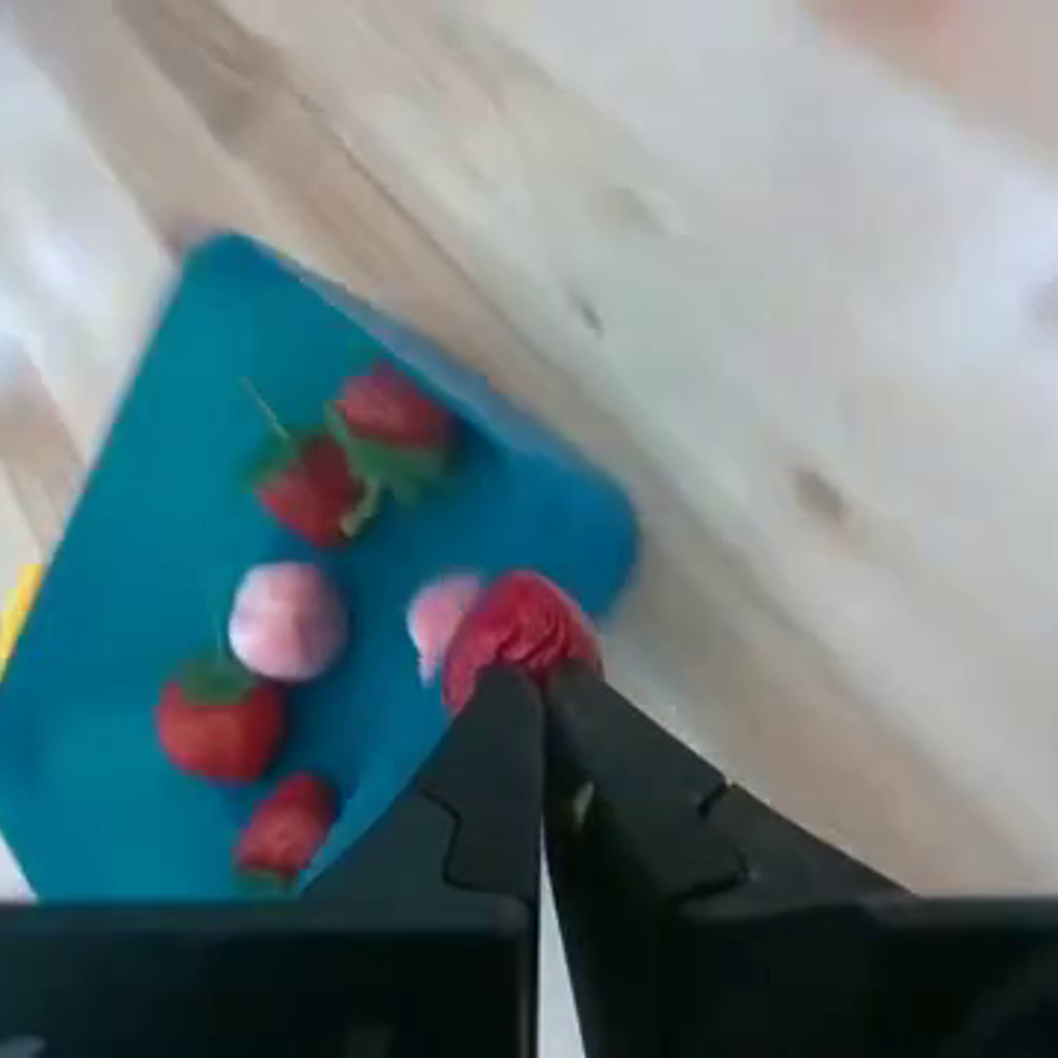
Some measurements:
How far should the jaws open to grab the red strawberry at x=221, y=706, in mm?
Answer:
About 37 millimetres, judging by the image.
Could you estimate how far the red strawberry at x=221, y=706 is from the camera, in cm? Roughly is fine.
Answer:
The red strawberry at x=221, y=706 sits about 27 centimetres away.
